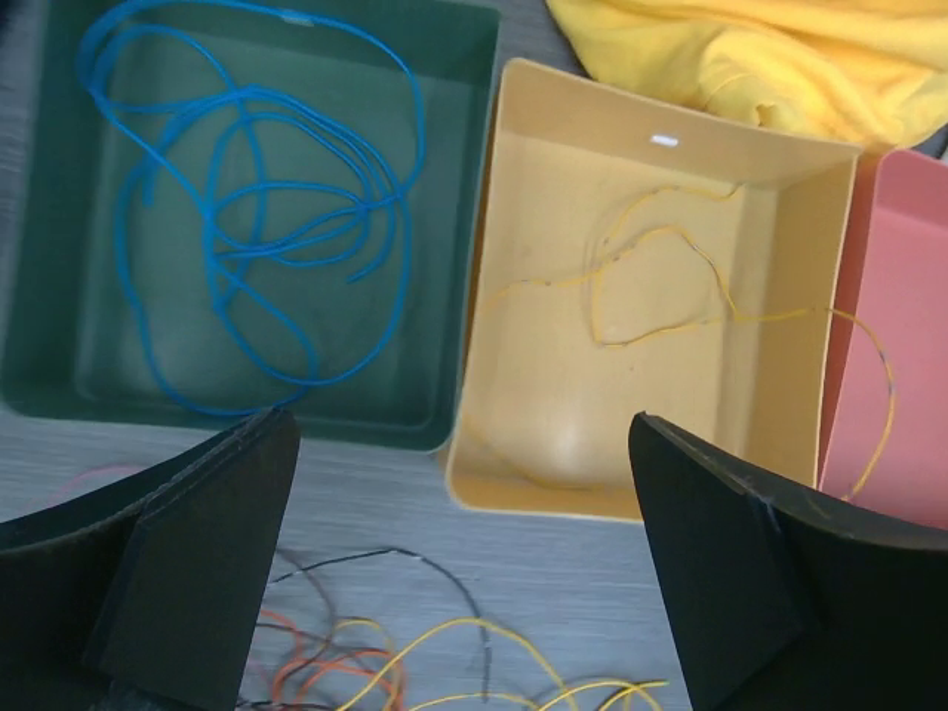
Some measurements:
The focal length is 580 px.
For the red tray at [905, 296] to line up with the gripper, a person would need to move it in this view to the left.
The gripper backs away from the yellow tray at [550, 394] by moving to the left.
